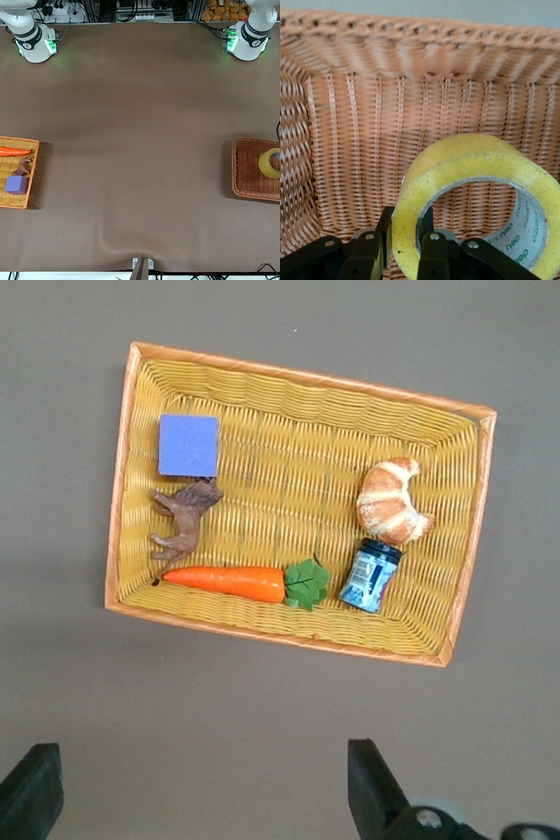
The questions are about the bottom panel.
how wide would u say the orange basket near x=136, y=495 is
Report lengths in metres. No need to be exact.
I'd say 0.39 metres.
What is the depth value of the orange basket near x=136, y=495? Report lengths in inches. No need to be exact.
The orange basket near x=136, y=495 sits about 21 inches away.
